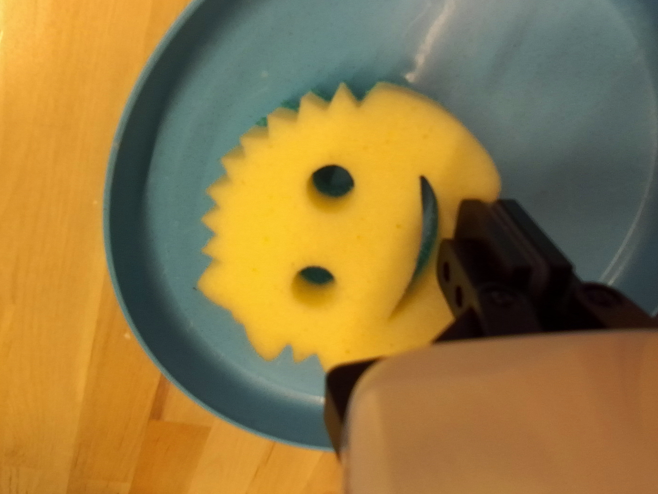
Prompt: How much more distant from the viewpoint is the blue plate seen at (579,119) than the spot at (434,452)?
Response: 0.14 m

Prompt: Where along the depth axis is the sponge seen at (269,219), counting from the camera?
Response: 0.16 m

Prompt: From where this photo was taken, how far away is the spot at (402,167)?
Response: 0.16 m

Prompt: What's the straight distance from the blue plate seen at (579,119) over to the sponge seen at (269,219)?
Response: 0.14 m

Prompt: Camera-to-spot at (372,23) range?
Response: 0.17 m

